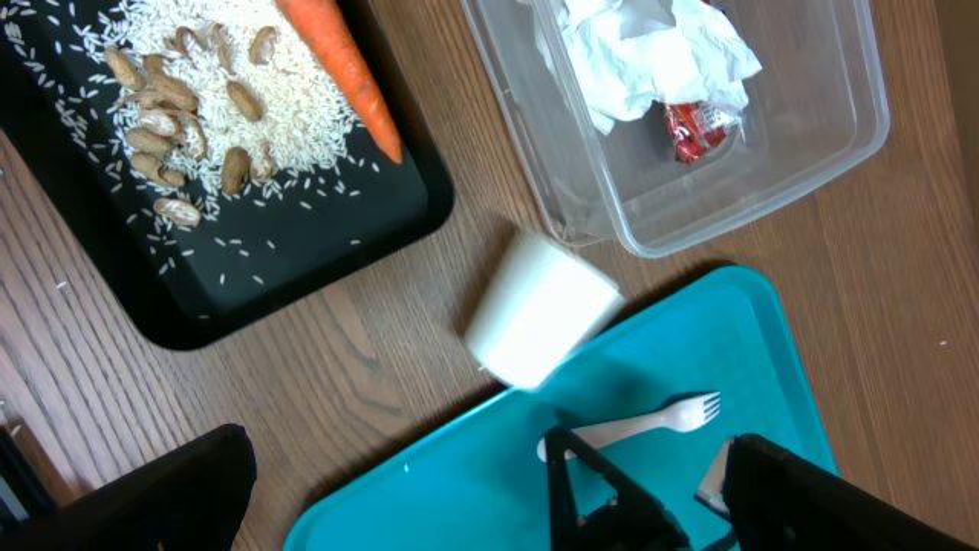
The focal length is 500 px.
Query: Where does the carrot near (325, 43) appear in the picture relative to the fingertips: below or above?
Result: Above.
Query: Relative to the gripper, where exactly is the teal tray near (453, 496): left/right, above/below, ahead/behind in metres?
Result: Left 0.027m / down 0.228m / forward 0.181m.
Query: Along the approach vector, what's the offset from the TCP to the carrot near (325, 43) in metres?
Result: 0.235m.
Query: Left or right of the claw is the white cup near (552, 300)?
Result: Right.
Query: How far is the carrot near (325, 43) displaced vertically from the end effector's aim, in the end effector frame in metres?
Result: Up 0.068m.
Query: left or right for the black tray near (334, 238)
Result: Left.
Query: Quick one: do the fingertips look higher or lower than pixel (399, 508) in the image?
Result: Higher.
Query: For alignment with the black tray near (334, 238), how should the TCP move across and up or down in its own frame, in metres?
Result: Left 0.099m / down 0.045m.
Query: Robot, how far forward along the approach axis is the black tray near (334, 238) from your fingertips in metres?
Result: 0.224m.
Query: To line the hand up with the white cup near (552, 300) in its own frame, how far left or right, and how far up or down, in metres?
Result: Right 0.038m / down 0.075m.
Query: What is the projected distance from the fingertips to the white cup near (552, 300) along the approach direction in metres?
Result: 0.198m.
